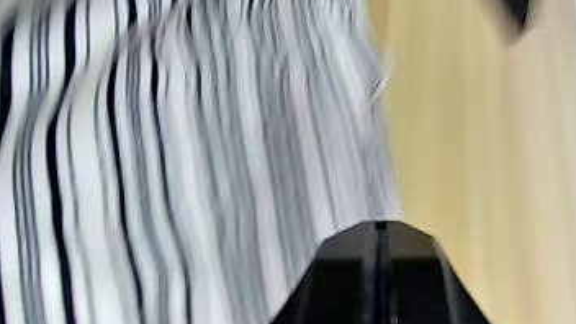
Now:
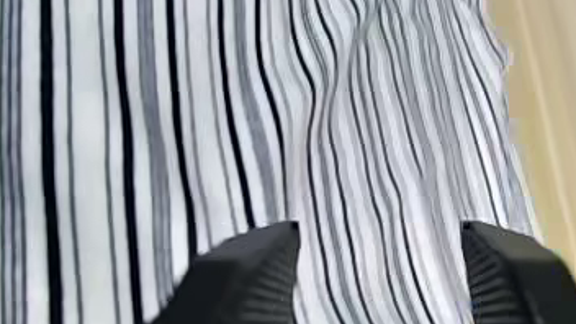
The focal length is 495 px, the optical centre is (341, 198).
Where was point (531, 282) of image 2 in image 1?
on the gripper
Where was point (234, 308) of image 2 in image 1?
on the gripper
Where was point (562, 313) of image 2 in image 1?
on the gripper
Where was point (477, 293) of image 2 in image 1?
on the gripper
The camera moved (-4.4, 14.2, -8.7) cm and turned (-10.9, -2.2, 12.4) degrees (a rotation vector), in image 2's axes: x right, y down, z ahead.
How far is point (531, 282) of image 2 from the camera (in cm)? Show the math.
In image 1: it moves with the camera, so can't triangulate
Depth ≈ 7.0 cm
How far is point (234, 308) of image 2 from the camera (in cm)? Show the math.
In image 1: it moves with the camera, so can't triangulate
Depth ≈ 6.7 cm
